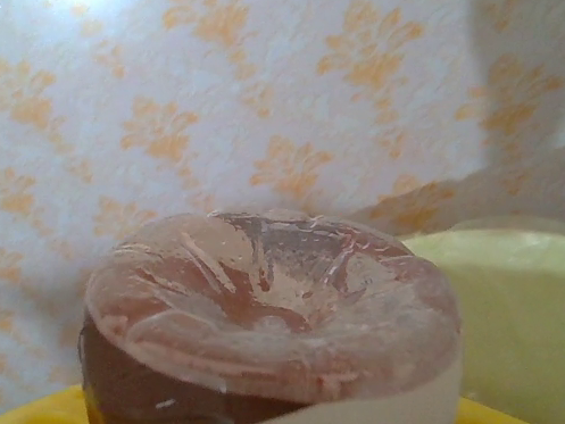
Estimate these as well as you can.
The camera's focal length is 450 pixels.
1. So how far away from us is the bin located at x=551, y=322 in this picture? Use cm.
~28.7 centimeters
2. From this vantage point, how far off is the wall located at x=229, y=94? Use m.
~0.282 meters
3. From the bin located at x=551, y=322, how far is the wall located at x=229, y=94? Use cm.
~25.0 centimeters
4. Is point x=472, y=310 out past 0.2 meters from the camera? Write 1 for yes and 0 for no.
1
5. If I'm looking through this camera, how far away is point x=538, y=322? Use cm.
~29.3 centimeters
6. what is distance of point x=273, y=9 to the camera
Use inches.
~9.8 inches
